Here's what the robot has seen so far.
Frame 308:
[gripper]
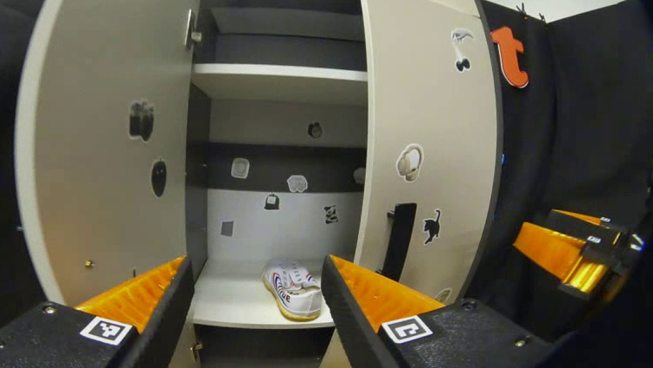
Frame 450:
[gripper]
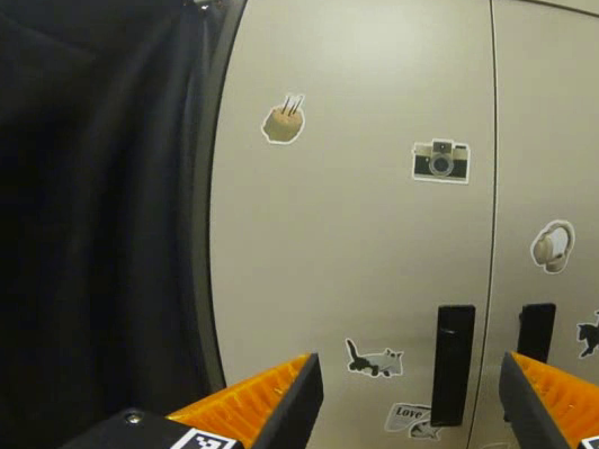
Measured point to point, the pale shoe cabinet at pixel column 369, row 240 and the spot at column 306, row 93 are 15 cm apart.
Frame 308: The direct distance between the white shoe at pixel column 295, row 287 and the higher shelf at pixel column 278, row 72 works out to 42 cm.
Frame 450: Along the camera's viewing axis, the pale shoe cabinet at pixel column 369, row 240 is 29 cm out.
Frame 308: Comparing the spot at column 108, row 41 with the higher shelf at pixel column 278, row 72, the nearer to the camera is the spot at column 108, row 41.
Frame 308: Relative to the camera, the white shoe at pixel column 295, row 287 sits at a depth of 49 cm.
